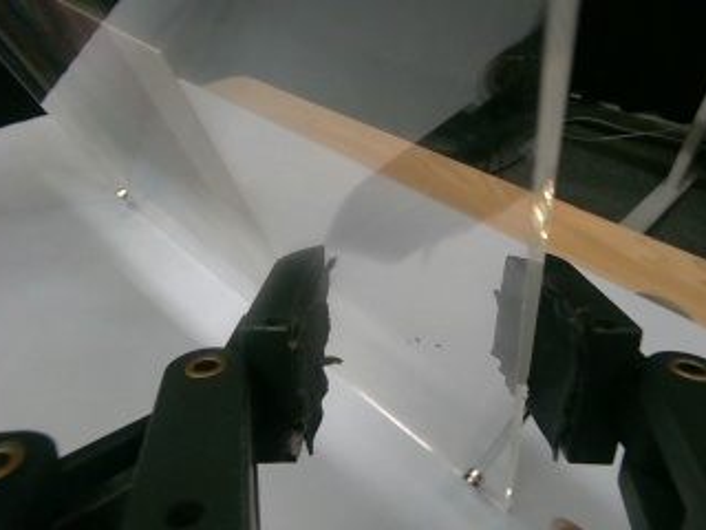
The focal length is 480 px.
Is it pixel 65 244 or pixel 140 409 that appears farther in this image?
pixel 65 244

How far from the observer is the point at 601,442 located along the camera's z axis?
0.077 metres

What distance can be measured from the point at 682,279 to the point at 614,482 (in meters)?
0.184

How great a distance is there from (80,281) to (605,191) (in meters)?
1.570

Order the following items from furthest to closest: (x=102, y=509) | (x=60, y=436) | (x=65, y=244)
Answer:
(x=65, y=244)
(x=60, y=436)
(x=102, y=509)

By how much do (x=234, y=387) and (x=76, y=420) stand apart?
20.9cm

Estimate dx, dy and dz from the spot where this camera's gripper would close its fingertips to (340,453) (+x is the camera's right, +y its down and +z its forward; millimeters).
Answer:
(-18, 77, 100)

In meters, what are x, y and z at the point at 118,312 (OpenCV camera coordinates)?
(-0.137, 0.028, 0.284)

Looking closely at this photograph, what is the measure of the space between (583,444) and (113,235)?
0.337 m

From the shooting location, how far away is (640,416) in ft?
0.219

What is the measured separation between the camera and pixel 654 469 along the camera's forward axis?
6.5cm

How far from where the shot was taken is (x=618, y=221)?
138.7 centimetres

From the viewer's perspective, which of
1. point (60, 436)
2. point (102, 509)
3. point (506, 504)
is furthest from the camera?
point (60, 436)

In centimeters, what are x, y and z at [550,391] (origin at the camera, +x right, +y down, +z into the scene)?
(3.4, 2.2, 8.2)

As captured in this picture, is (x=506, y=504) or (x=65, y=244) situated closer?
(x=506, y=504)

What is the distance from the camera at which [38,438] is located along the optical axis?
5.9 cm

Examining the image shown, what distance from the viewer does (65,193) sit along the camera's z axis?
0.383 metres

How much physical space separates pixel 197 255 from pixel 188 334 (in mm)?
62

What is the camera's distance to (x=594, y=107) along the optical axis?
6.472 feet

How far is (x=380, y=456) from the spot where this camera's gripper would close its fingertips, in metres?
0.126

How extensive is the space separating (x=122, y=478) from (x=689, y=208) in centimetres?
172.7

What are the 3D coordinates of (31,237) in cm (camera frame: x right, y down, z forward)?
(-22.4, -1.9, 34.1)

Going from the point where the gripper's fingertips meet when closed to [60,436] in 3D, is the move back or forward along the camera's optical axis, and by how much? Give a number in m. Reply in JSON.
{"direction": "forward", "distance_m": 0.112}

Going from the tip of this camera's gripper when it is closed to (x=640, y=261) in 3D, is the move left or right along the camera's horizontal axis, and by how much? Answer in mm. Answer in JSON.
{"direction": "right", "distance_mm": 191}

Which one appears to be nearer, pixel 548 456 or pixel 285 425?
pixel 285 425

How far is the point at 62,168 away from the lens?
1.354 feet

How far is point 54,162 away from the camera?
0.422m
